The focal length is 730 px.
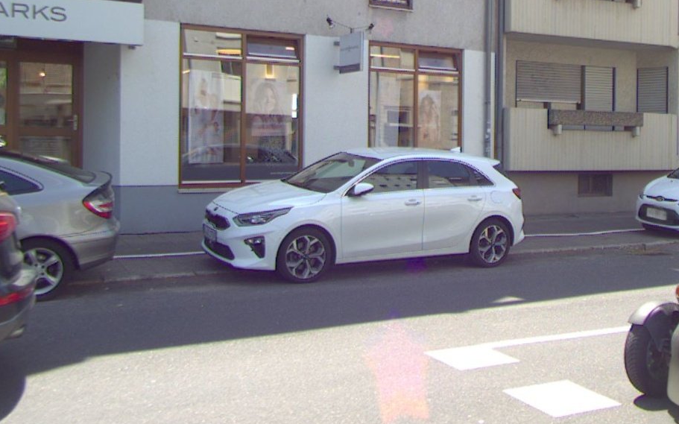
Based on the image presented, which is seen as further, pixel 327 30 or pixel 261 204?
pixel 327 30

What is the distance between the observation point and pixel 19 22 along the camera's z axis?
10.3m

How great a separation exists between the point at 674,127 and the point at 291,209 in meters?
12.2

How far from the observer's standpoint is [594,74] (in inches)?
677

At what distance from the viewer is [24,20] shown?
33.9 ft

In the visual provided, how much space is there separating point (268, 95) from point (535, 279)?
6.32m

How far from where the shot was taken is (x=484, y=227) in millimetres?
9616

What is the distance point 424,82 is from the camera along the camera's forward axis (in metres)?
17.1

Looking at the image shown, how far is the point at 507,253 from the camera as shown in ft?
34.0

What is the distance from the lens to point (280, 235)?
828 centimetres

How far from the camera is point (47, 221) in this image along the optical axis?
14.3 feet

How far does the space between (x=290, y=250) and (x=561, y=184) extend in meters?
9.20

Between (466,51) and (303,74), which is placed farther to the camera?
(466,51)

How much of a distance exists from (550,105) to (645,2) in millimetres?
3128

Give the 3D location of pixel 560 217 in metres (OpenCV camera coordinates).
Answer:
(4.47, 0.11, 14.51)

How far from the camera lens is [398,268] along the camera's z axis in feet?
30.6

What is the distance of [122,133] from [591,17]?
32.8ft

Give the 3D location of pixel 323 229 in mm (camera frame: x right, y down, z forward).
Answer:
(-160, 190, 8546)

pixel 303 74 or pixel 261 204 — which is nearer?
pixel 261 204

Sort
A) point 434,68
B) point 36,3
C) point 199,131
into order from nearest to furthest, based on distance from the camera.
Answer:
point 36,3
point 199,131
point 434,68

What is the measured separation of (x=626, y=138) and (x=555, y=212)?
2581 millimetres

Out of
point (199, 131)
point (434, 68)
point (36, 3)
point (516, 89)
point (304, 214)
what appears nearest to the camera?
point (304, 214)

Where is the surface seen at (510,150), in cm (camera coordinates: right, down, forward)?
(354, -121, 1482)
